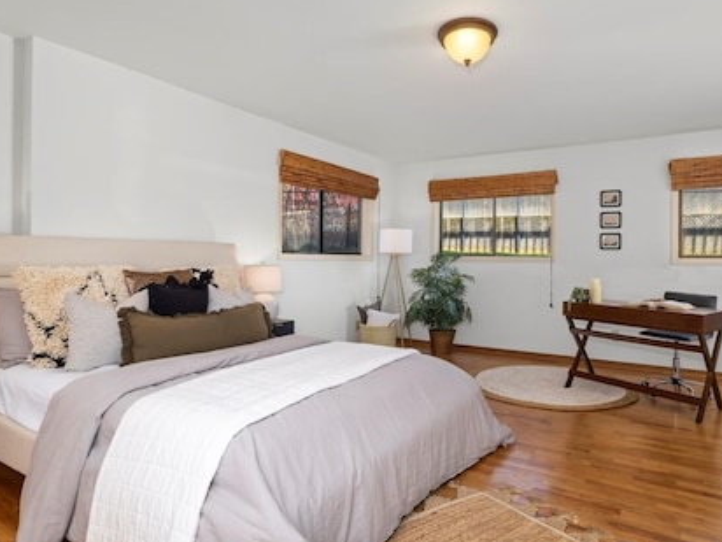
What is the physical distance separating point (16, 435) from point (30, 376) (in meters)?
0.27

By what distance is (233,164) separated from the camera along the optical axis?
4.36 m

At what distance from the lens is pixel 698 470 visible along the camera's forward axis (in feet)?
8.20

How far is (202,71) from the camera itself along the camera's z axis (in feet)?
11.4

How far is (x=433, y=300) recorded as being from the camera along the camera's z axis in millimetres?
5608

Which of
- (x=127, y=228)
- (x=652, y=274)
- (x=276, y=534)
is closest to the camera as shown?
(x=276, y=534)

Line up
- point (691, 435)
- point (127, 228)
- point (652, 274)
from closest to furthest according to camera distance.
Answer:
point (691, 435), point (127, 228), point (652, 274)

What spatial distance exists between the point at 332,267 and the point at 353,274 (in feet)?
1.35

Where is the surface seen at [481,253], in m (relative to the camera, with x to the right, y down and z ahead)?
(1.53, -0.23, 5.89)

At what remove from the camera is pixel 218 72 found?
11.5 ft

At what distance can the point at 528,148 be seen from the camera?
534cm

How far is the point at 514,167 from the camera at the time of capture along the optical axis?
18.3 ft

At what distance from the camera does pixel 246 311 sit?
3.00m

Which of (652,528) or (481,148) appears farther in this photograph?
(481,148)

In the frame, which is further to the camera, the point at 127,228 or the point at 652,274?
the point at 652,274

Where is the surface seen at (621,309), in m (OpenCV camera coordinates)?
(2.10, 0.31, 3.64)

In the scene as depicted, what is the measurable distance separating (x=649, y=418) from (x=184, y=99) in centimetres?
432

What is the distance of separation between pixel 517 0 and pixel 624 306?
2.55 m

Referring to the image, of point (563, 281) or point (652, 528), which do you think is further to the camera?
point (563, 281)

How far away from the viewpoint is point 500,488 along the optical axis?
240cm

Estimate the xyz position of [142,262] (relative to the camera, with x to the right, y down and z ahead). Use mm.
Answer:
(-1504, -70, 3545)

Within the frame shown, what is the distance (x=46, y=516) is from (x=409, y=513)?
1.41m

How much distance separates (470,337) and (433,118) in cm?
284
